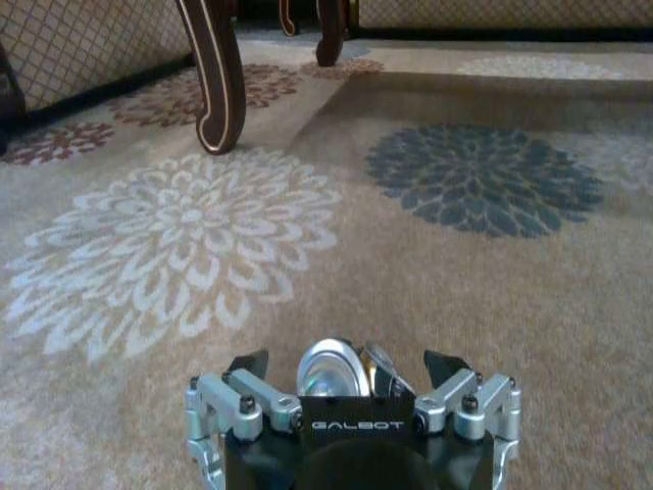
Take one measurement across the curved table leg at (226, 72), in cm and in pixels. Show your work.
Actual span ≈ 8.0 cm
Endpoints: (199, 77), (242, 70)
Span in pixels = √((242 - 199)² + (77 - 70)²) = 44 px
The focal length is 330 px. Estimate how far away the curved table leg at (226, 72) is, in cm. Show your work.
Depth = focal length · actual span / span in pixels = 330 · 8.0 / 44 = 60.0 cm
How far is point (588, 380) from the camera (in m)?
0.28
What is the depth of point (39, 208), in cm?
54.5
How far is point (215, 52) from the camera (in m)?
0.59
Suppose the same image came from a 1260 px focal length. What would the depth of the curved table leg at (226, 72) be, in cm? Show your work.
Depth = focal length · actual span / span in pixels = 1260 · 8.0 / 44 = 229.1 cm
